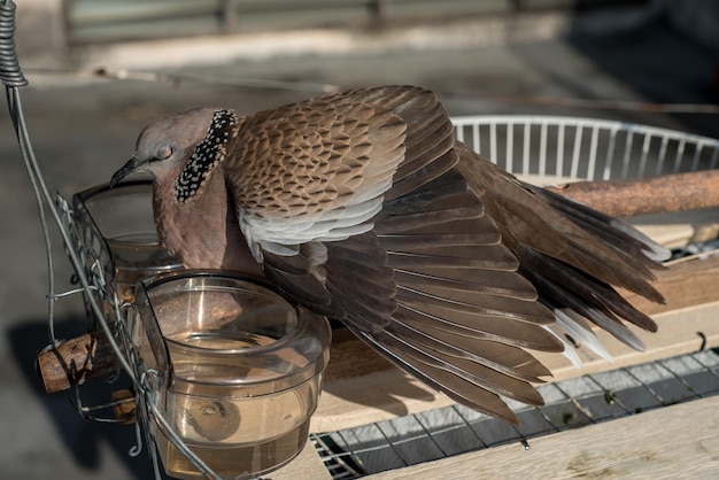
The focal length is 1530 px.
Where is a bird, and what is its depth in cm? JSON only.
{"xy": [400, 237], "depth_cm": 73.0}
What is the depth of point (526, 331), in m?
0.694
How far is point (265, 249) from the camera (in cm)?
72.9
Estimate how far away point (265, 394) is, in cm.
64.3
